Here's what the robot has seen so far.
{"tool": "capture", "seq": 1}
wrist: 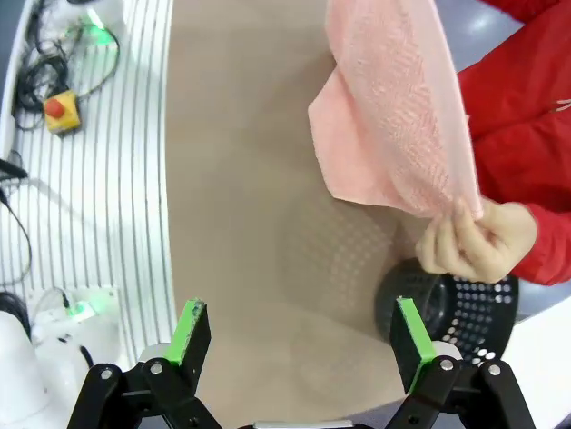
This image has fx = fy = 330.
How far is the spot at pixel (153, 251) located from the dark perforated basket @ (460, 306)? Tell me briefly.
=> Looks like 26.3in.
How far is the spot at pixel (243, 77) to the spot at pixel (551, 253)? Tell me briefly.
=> roughly 23.0in
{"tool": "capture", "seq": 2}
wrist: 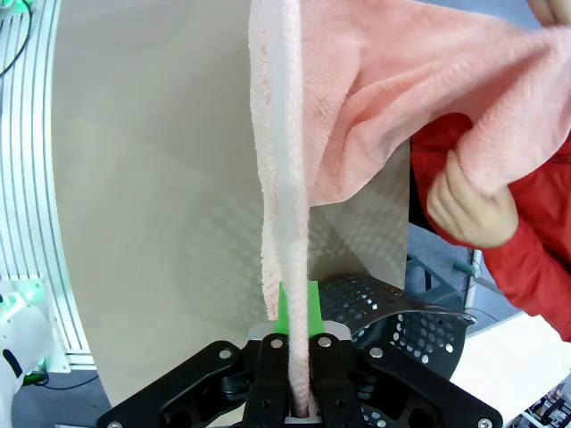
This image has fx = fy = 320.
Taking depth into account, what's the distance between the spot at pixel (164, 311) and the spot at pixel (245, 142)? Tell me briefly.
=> Best guess: 11.9in.
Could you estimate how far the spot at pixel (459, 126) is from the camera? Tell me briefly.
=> Roughly 16.9in from the viewpoint.
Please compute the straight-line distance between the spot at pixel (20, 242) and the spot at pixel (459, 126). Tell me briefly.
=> Just about 33.8in.
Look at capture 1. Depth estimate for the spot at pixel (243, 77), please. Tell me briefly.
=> About 23.7in from the camera.
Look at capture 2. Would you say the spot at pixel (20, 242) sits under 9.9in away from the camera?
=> nope
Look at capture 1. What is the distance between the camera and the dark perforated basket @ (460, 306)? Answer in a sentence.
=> It's 24.4in away.
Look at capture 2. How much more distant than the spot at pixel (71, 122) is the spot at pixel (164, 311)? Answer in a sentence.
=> The spot at pixel (164, 311) is 3.6in farther back.
